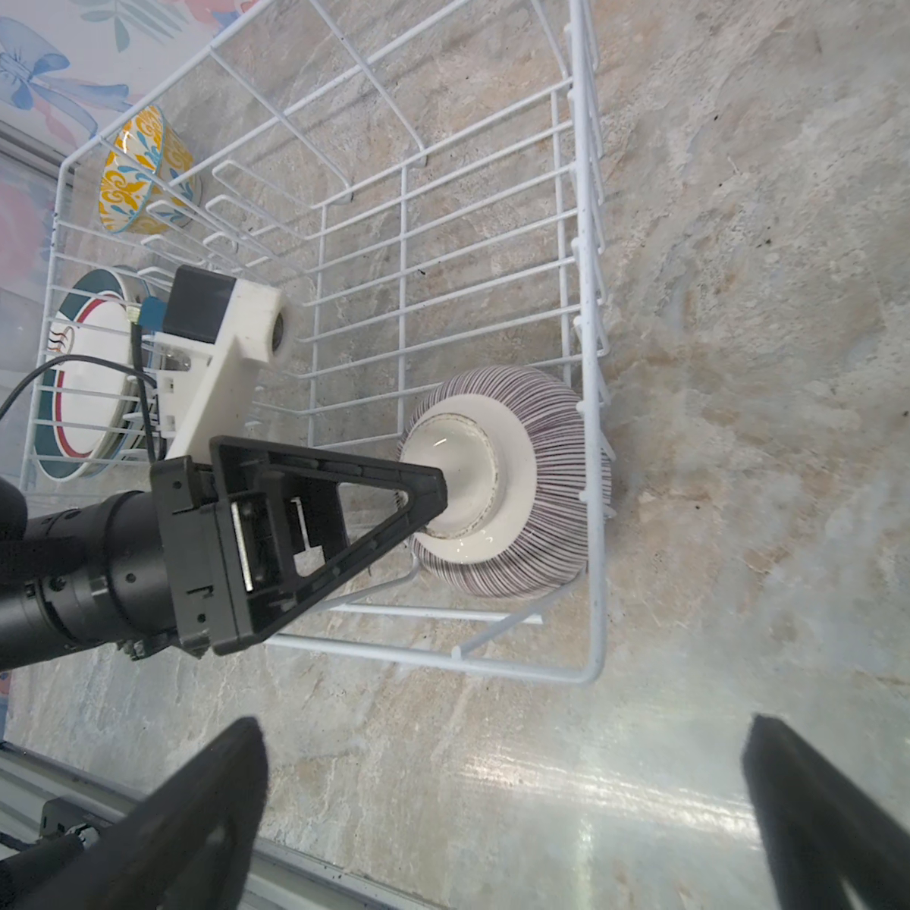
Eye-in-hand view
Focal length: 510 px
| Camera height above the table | 0.257 metres |
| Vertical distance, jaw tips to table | 0.170 metres |
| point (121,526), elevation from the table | 0.156 metres |
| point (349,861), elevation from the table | 0.000 metres |
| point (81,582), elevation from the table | 0.164 metres |
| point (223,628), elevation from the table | 0.154 metres |
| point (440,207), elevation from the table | 0.000 metres |
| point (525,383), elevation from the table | 0.062 metres |
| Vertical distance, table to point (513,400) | 0.065 metres |
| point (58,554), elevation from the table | 0.171 metres |
